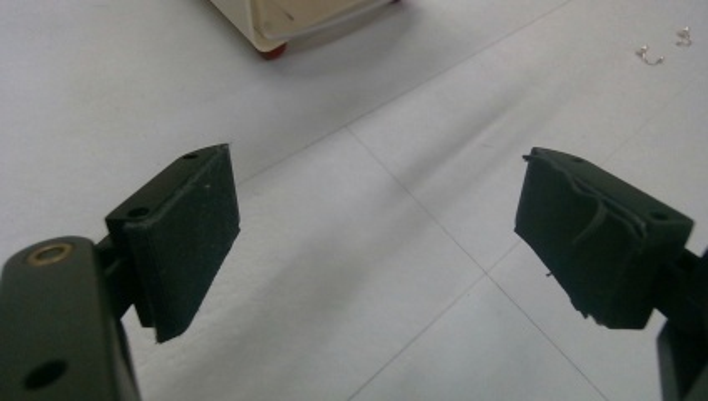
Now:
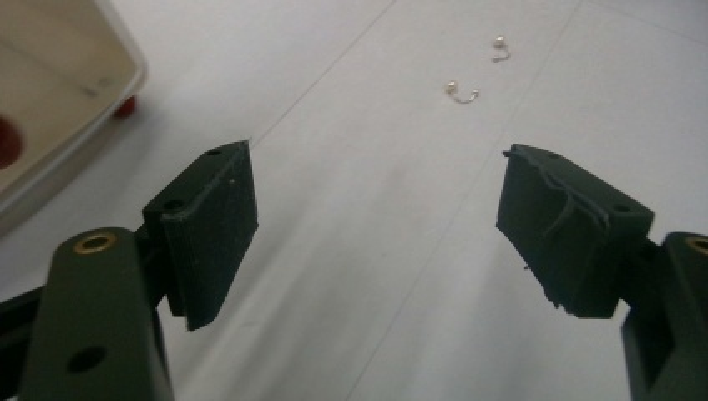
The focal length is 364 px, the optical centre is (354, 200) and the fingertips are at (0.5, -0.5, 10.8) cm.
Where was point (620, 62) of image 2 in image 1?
out of view
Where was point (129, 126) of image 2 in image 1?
[393, 11]
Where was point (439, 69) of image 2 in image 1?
[632, 37]
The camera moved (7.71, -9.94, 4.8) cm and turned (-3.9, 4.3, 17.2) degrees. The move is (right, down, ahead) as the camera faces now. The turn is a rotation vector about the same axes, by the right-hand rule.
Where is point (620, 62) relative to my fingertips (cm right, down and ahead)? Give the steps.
In image 1: out of view, so can't triangulate
Estimated depth ≈ 19.3 cm
Right of the camera ≈ 14.3 cm
Down from the camera ≈ -7.4 cm
From the fingertips = (right, down, depth) - fingertips = (14.3, -7.4, 19.3) - (0.5, -0.5, 10.8) = (13.8, -6.9, 8.5) cm
Between the fingers? no
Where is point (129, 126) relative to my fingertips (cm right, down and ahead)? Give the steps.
In image 1: (393, 11)
Lens distortion: small
Without the rotation = (393, 11) rotated by (3.9, -4.3, -17.2) degrees = (303, -21)
Shift in x = 303 - 129 = 174 px
Pixels from centre = 303 - 354 = -51 px
Depth = (focal length · move right - pixels from centre · move ahead) / shift = (364 · 7.71 - (-51) · 4.8) / 174 = (2806.44 - (-244.8)) / 174 = 3051.24 / 174 = 17.5 cm
Right of the camera ≈ -10.9 cm
Down from the camera ≈ -3.7 cm
From the fingertips = (right, down, depth) - fingertips = (-10.9, -3.7, 17.5) - (0.5, -0.5, 10.8) = (-11.4, -3.2, 6.7) cm
Between the fingers? no
